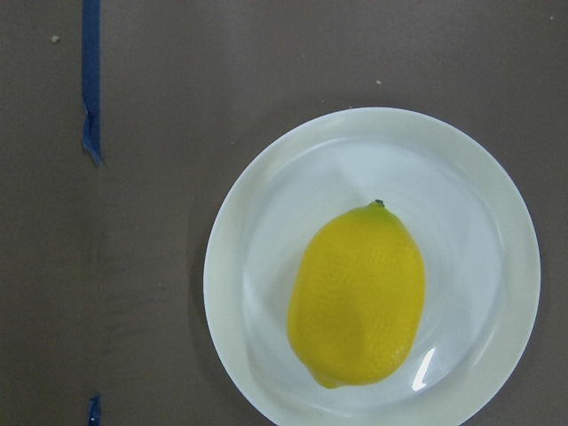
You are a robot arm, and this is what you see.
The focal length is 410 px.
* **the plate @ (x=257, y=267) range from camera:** 23cm
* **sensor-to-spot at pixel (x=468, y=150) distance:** 23cm
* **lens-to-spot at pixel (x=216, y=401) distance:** 24cm
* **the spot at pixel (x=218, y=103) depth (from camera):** 23cm
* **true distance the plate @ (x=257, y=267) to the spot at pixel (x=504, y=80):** 18cm
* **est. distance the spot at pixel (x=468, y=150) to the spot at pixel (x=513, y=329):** 11cm
